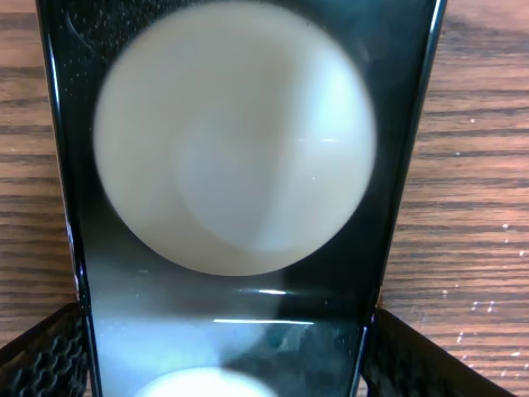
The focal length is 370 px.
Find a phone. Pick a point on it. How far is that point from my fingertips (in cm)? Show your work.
Where the fingertips would meet: pixel (228, 324), depth ≈ 9.5 cm
Phone: pixel (232, 162), depth ≈ 7.4 cm
Ahead = object depth - fingertip depth = 7.4 - 9.5 = -2.1 cm
Right of the fingertips ≈ 0.1 cm
Down from the fingertips ≈ -4.1 cm
Straight-line distance = √(ahead² + right² + down²) = √((-2.1)² + 0.1² + (-4.1)²) = 4.6 cm
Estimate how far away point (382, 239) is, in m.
0.083
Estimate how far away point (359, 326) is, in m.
0.091
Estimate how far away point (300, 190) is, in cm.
7.6
